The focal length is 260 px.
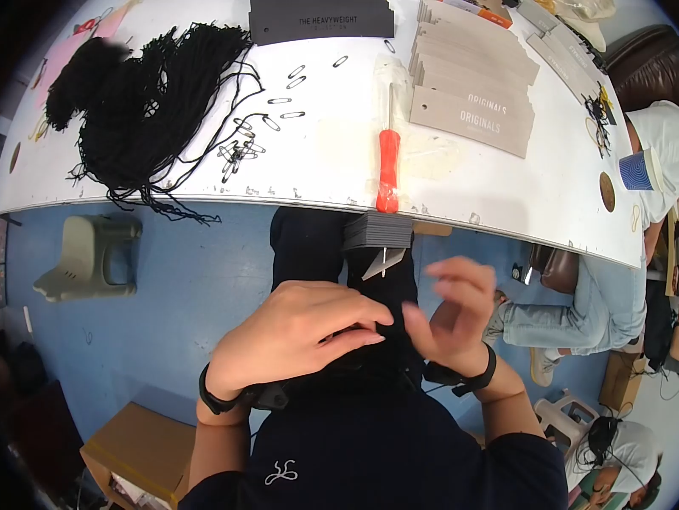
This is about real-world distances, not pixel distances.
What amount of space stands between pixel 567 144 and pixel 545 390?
1792 millimetres

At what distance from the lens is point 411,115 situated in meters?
0.181

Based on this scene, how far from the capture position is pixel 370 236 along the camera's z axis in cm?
17.4

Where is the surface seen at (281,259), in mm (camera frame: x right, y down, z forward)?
(-114, 9, 505)

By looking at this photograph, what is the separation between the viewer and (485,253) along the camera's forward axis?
3.078 feet

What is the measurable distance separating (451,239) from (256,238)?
2.331 feet

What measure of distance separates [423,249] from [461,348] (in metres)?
0.800

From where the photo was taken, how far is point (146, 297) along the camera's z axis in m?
0.816

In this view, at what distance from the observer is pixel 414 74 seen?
0.585 ft

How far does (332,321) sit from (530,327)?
96.7 centimetres

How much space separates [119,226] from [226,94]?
84.1 centimetres

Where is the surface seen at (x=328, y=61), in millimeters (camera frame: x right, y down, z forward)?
(-12, -166, 179)

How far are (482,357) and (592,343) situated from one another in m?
0.735

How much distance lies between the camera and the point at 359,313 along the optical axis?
0.165 m

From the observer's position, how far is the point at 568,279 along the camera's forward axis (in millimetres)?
576

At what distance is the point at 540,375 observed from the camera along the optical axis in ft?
2.686

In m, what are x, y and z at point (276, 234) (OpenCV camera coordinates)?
(-0.126, -0.040, 0.509)

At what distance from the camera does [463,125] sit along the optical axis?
0.604ft
